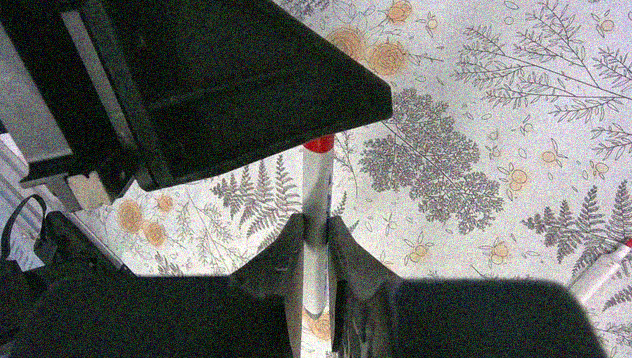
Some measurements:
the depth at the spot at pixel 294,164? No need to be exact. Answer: 30 centimetres
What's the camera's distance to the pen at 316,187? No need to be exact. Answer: 14 centimetres
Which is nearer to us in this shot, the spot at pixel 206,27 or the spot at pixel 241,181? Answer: The spot at pixel 206,27
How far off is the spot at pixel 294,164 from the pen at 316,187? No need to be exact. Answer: 17 centimetres
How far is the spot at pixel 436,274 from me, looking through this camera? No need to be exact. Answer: 27 centimetres
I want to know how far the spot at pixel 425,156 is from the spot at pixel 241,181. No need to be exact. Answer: 18 centimetres
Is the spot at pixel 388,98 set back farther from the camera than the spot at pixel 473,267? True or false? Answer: False
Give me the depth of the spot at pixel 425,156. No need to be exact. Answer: 27 centimetres
